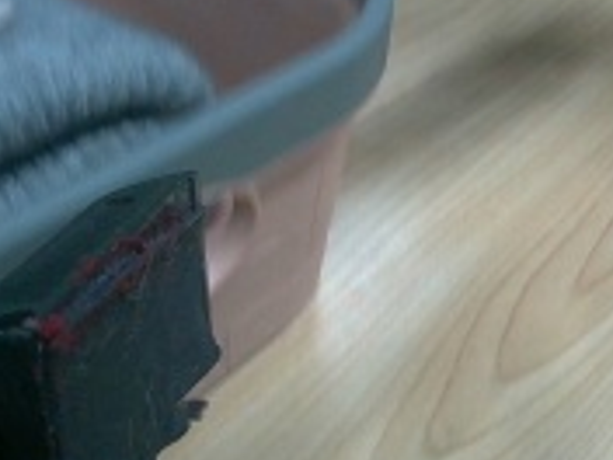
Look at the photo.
whats closer to the camera the point at [297, 217] or the bin at [294, 109]
Reply in plain English.
Looking at the point at [297, 217] and the bin at [294, 109], what sits nearer the lens is the bin at [294, 109].
What's the depth to the point at [22, 270]? Reply in plain English.
The z-distance from the camera to the point at [22, 270] is 7.6 centimeters.
In this photo, does the point at [329, 444] lie less than 40 centimeters from the point the shot was taken from? Return a boolean.
true
